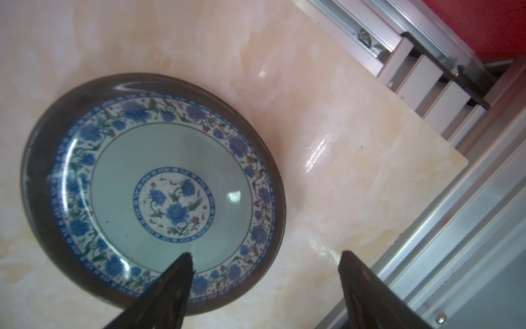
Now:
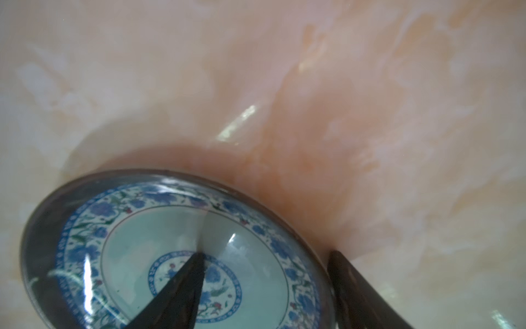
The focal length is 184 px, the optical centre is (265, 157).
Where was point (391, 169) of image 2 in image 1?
[182, 55]
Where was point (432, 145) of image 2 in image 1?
[195, 24]
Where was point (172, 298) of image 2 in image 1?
on the gripper
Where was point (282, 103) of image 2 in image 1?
[84, 40]
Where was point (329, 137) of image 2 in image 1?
[128, 51]
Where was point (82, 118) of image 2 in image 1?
out of view
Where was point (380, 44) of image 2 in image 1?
out of view
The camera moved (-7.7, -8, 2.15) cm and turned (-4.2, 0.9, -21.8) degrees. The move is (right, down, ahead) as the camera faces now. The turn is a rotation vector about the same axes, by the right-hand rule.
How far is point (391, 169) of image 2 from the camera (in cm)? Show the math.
Match in image 1: (182, 55)
Lens distortion: small, but non-square pixels can throw off triangulation
Depth ≈ 7.8 cm
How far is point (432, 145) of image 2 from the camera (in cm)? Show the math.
Match in image 1: (195, 24)
Lens distortion: small, but non-square pixels can throw off triangulation
Depth ≈ 7.3 cm
